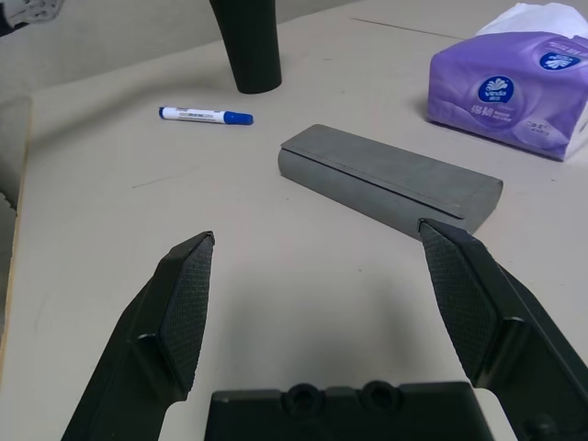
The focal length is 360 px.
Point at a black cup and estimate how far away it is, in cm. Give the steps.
Pixel: (245, 20)
Edges: (225, 47), (278, 42)
Size in pixels = √((278 − 225)² + (47 − 42)²) = 53 px
True size ≈ 6.6 cm
Distance from the camera = focal length × true size ÷ size in pixels = 360 × 6.6 ÷ 53 = 44.8 cm
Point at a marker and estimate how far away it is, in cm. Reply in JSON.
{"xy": [176, 114], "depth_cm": 42.8}
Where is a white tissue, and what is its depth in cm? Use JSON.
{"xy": [560, 18], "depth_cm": 28.2}
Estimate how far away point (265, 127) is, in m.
0.390
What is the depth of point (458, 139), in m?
0.316
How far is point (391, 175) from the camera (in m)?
0.239
